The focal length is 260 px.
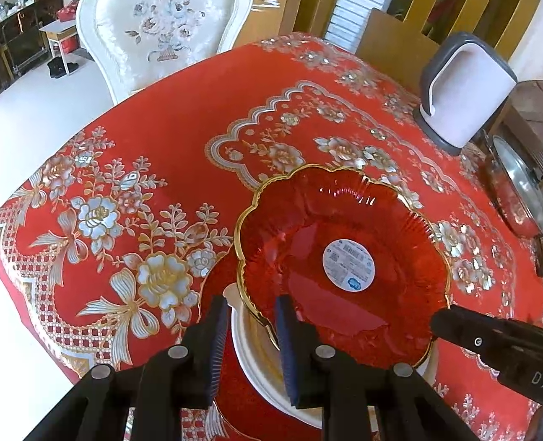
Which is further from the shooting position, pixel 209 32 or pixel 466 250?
pixel 209 32

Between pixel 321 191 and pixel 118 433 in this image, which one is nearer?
pixel 118 433

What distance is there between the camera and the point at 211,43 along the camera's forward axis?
2.092 ft

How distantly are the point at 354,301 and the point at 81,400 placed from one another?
165 mm

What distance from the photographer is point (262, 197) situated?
0.17 meters

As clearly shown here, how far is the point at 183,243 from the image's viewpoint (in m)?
0.23

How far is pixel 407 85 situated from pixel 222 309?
3.620 feet

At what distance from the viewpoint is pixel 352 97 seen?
0.43 meters

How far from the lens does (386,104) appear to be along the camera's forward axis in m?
0.46

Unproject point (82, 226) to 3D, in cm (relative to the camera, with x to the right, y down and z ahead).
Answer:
(-19.2, 0.4, 21.3)

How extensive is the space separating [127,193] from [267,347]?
0.21 meters

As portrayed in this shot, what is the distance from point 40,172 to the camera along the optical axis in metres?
0.23

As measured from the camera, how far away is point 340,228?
0.644 ft

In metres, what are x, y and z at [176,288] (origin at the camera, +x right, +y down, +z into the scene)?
(-0.083, 0.059, 0.209)

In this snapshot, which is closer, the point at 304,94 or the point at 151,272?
the point at 151,272

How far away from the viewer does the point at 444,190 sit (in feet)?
1.20

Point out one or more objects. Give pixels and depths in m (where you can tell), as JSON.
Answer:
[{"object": "red scalloped glass plate", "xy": [343, 263]}, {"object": "white bowl", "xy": [251, 351], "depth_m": 0.119}]

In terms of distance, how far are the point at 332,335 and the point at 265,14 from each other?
3.912 ft
